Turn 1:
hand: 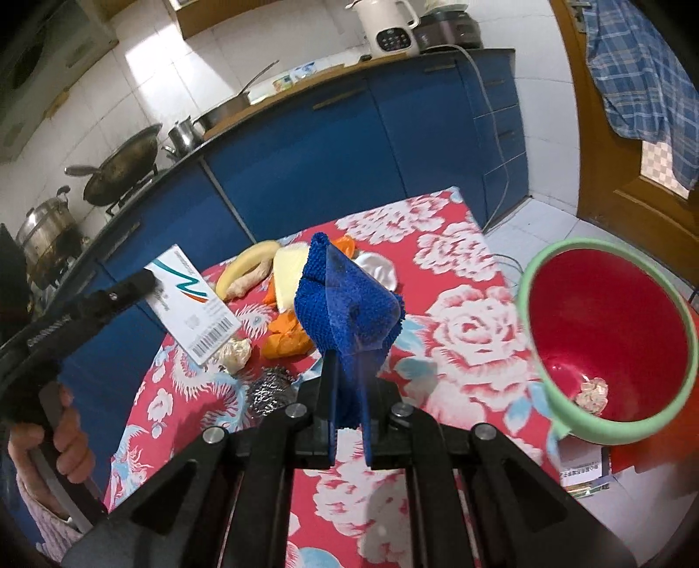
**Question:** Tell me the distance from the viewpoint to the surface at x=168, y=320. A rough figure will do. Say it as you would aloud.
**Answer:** Eighteen centimetres

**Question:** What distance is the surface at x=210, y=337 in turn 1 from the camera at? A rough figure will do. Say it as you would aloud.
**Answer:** Nineteen centimetres

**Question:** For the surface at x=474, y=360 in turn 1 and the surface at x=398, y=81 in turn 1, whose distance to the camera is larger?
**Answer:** The surface at x=398, y=81 in turn 1

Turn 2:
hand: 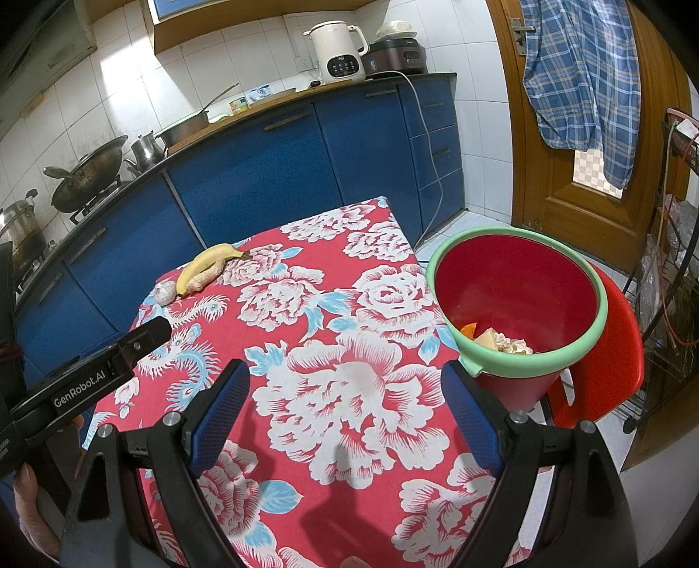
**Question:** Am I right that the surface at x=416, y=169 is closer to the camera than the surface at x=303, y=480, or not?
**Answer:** No

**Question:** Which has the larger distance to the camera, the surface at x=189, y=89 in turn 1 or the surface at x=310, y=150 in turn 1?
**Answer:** The surface at x=189, y=89 in turn 1

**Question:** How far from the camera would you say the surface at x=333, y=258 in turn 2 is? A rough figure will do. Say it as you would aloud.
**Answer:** Thirty-nine centimetres

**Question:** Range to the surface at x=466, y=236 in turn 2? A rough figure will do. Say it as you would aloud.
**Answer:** Thirty-seven centimetres

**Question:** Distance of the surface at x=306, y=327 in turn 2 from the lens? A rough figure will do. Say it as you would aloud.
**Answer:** Thirty centimetres

